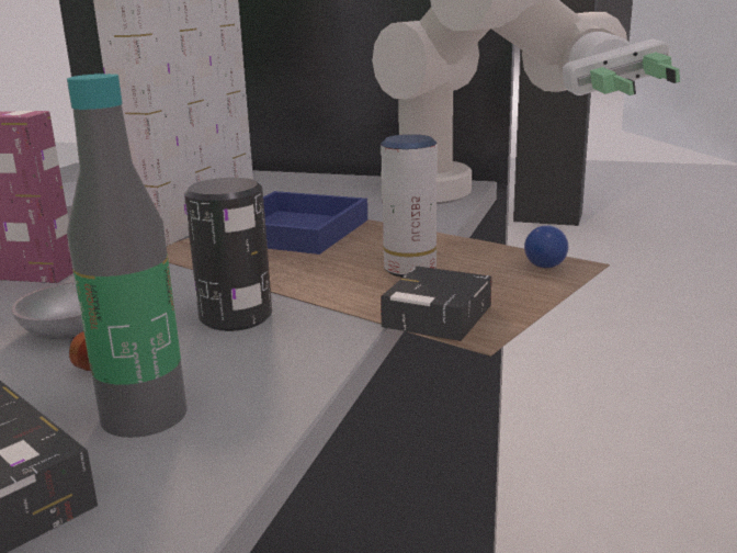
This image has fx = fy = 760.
Let me check the distance from the can near [409, 203] to the spot at [451, 22].
Answer: 11.3 inches.
Let me check the distance from the spot at [321, 219] to the spot at [105, 414].
Answer: 19.2 inches.
Let me check the distance from the spot at [403, 168] to the spot at [8, 442].
Answer: 16.7 inches.
